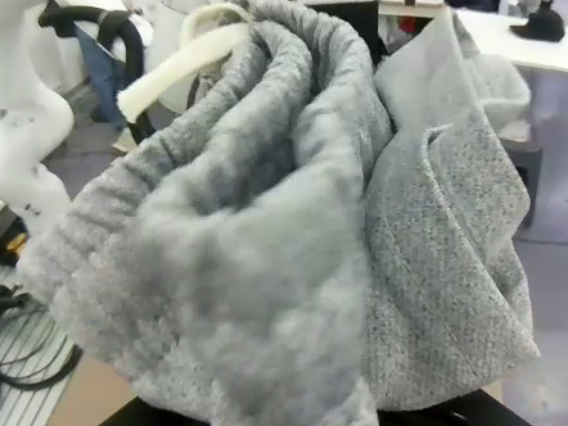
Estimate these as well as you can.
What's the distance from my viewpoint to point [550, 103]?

301 centimetres

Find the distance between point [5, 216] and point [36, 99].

46 centimetres

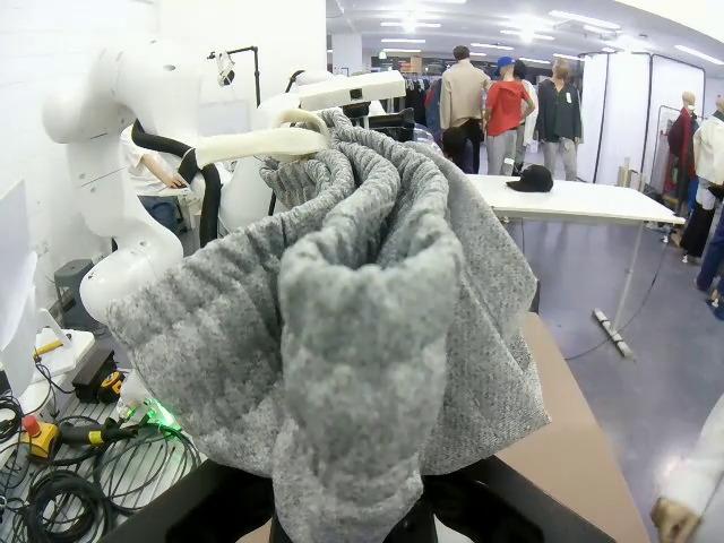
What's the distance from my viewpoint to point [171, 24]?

335 centimetres

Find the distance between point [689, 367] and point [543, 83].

333 centimetres

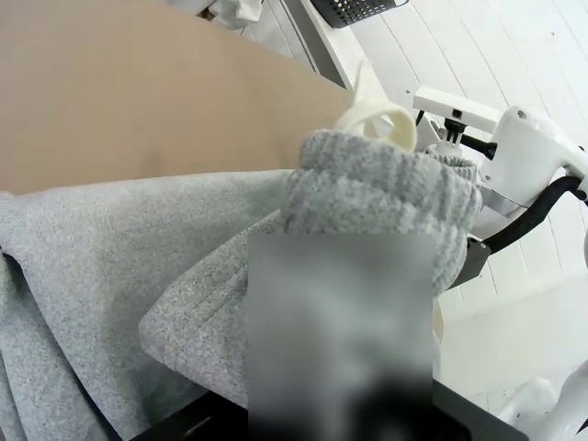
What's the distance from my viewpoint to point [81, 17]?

15 centimetres

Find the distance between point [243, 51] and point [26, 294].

31 centimetres

